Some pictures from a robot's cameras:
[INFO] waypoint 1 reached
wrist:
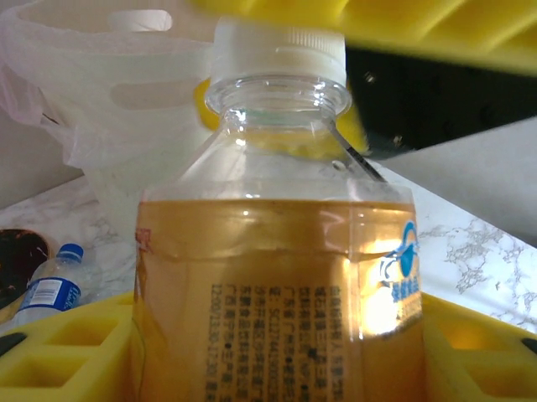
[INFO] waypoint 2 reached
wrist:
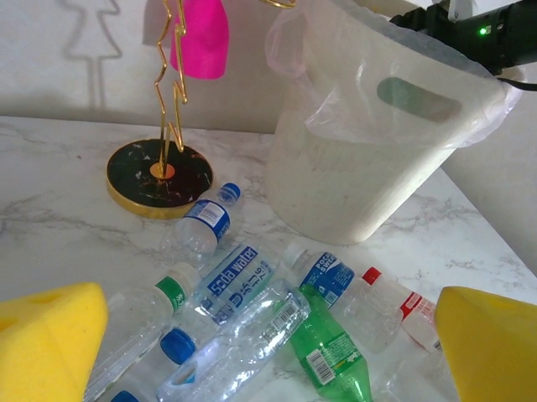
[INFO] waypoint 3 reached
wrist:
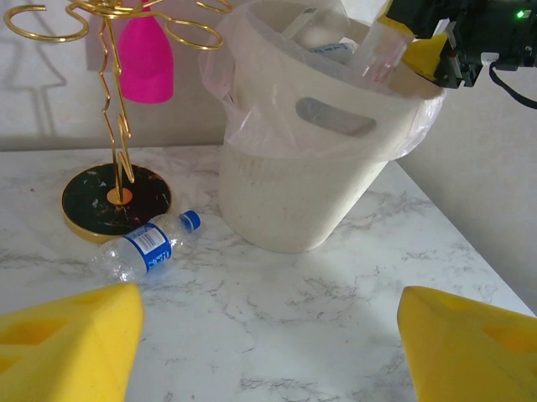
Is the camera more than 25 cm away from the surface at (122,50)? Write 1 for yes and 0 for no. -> 1
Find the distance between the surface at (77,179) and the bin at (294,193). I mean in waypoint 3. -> I'd say 32.9 cm.
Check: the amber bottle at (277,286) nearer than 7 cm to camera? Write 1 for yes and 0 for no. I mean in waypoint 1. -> 1
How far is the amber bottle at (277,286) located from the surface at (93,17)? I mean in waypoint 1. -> My estimate is 52.6 cm.
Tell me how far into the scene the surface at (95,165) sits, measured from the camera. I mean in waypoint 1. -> Roughly 33.4 cm.
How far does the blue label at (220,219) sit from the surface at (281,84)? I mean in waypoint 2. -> Close to 33.3 cm.
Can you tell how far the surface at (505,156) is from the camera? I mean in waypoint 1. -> Roughly 57.4 cm.
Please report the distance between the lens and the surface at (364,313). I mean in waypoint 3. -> It's 49.4 cm away.
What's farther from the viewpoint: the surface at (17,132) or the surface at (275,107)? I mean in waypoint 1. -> The surface at (17,132) is deeper.
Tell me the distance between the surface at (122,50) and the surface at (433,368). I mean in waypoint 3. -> That's roughly 49.1 cm.
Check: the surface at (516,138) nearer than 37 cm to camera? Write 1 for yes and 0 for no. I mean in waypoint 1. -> 0
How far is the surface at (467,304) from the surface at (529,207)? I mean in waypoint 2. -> roughly 77.5 cm
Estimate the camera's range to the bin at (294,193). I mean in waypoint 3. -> The camera is 43.5 cm from the bin at (294,193).
